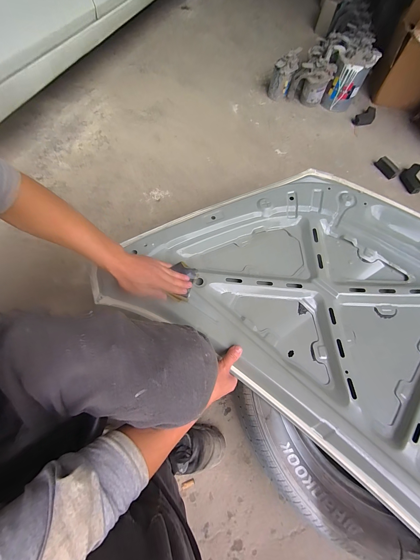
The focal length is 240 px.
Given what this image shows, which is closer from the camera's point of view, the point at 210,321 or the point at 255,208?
the point at 210,321

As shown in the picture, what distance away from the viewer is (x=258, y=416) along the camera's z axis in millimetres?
466

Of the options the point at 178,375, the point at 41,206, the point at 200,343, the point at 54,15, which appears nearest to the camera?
the point at 178,375

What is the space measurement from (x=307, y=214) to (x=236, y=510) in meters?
0.76

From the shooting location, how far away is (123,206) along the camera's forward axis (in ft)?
3.07

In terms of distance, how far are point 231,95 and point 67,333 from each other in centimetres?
149.4

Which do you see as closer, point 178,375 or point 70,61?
point 178,375

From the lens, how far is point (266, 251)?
2.021ft

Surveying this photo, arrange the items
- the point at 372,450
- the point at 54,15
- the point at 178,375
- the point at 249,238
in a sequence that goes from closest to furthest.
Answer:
the point at 178,375 → the point at 372,450 → the point at 249,238 → the point at 54,15

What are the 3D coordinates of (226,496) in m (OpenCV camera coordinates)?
(0.040, 0.527, 0.577)

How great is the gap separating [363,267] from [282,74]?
114.7cm

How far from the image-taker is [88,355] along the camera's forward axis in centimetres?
29.0

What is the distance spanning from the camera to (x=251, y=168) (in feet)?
3.44

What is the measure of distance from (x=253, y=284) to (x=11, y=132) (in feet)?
4.20

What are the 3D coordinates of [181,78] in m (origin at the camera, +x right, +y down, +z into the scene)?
(-0.160, -1.108, 1.303)

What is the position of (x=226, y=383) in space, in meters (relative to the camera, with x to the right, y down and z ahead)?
(0.031, 0.194, 0.444)

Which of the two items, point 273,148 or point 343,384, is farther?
point 273,148

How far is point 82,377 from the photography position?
0.972 feet

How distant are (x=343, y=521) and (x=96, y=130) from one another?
4.943ft

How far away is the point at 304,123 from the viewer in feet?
3.97

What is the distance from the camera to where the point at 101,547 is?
23.2cm

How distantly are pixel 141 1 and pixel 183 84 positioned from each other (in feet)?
1.34

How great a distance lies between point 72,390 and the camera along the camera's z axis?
0.31 meters
